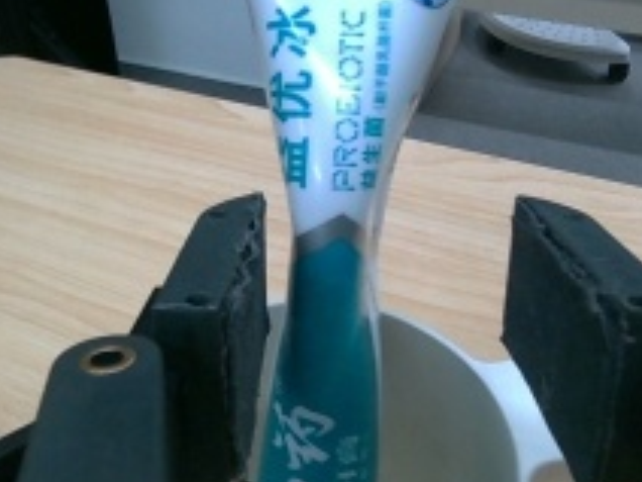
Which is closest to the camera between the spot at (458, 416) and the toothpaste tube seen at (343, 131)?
The toothpaste tube seen at (343, 131) is nearer.
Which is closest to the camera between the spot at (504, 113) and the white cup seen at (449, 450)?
The white cup seen at (449, 450) is nearer.
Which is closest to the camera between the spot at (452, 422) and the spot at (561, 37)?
The spot at (452, 422) is nearer.
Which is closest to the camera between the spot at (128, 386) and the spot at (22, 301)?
The spot at (128, 386) is nearer.
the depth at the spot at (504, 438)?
The camera is 12.2 centimetres from the spot at (504, 438).
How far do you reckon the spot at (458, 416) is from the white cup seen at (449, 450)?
Approximately 0.8 centimetres.
